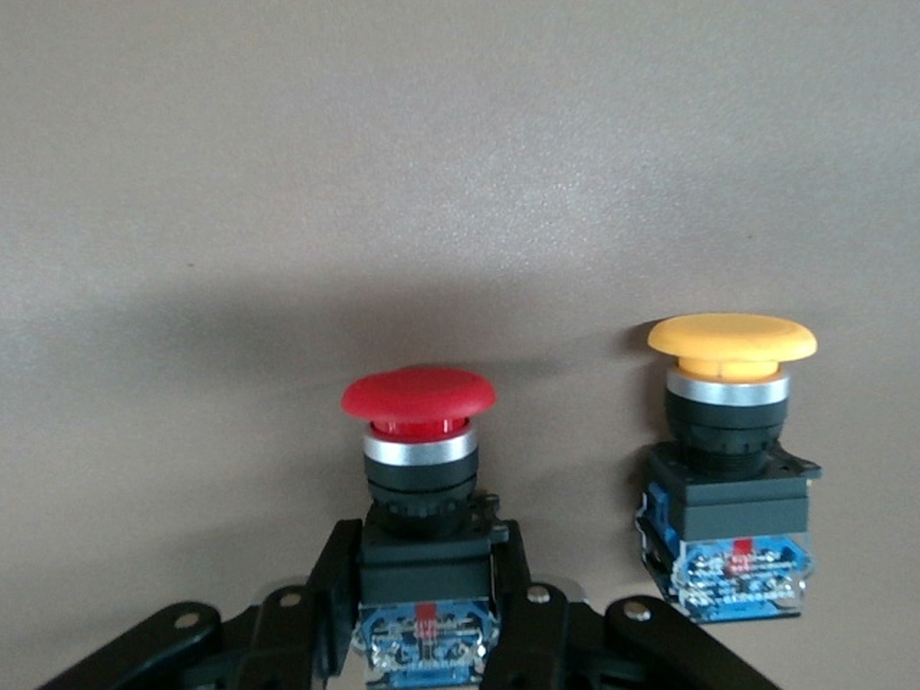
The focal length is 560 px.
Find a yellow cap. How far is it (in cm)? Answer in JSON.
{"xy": [733, 348], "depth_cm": 13.5}
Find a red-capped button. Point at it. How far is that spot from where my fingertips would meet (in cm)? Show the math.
Where the fingertips would meet: pixel (426, 549), depth ≈ 16.4 cm
Red-capped button: pixel (417, 403), depth ≈ 13.0 cm
Forward = object depth - fingertip depth = 13.0 - 16.4 = -3.4 cm
Right of the fingertips ≈ 0.0 cm
Down from the fingertips ≈ -4.7 cm
Total distance = sqrt(forward^2 + right^2 + down^2) = sqrt((-3.4)^2 + 0.0^2 + (-4.7)^2) = 5.8 cm
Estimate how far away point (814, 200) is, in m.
0.16
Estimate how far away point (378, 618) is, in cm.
13.6
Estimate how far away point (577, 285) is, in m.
0.16
